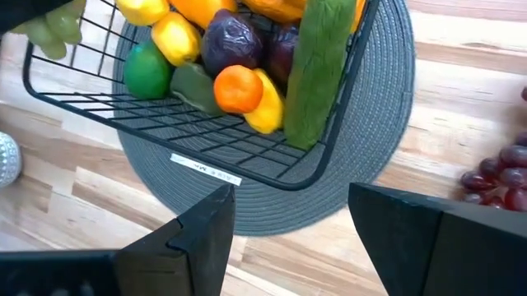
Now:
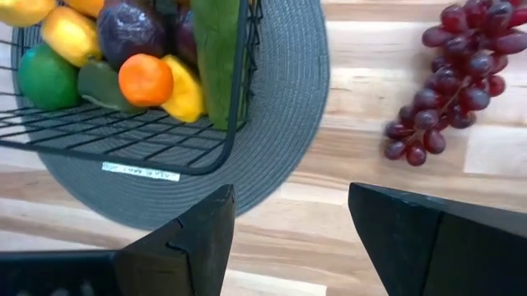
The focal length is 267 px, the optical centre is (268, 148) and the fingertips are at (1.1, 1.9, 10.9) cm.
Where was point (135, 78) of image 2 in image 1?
[231, 86]
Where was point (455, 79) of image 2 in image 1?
out of view
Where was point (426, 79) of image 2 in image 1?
[518, 135]
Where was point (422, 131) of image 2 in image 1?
[505, 189]
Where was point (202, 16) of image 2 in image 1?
[309, 41]
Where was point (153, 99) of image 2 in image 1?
[243, 107]
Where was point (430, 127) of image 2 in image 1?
[517, 186]
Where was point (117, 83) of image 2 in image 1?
[211, 87]
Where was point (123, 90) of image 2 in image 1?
[217, 94]
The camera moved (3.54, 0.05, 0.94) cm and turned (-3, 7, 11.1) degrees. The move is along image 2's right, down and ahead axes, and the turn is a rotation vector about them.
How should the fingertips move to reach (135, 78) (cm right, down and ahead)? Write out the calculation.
Match in image 1: (231, 86)
Lens distortion: small
Without the rotation = (231, 86) rotated by (3, -7, -11.1) degrees = (183, 81)
Shift in x = 183 - 135 = 48 px
Pixels from centre = 183 - 268 = -85 px
Depth = (focal length * move right - pixels from centre * move ahead) / shift = (267 * 3.54 - (-85) * 0.94) / 48 = (945.18 - (-79.9)) / 48 = 1025.08 / 48 = 21.4 cm
Right of the camera = (x - centre x) * depth / focal length = (135 - 268) * 21.4 / 267 = -10.7 cm
Down from the camera = (y - centre y) * depth / focal length = (78 - 148) * 21.4 / 267 = -5.6 cm
From the fingertips = (right, down, depth) - fingertips = (-10.7, -5.6, 21.4) - (1.1, 1.9, 10.9) = (-11.8, -7.5, 10.5) cm
Is that point where the fingertips would close? no
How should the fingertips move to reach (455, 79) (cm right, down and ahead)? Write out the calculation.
Match in image 1: out of view, so can't triangulate
Estimated depth: about 21.2 cm
Right of the camera: about 15.0 cm
Down from the camera: about -5.6 cm
From the fingertips = (right, down, depth) - fingertips = (15.0, -5.6, 21.2) - (1.1, 1.9, 10.9) = (13.9, -7.5, 10.3) cm
Is that point where the fingertips would close? no
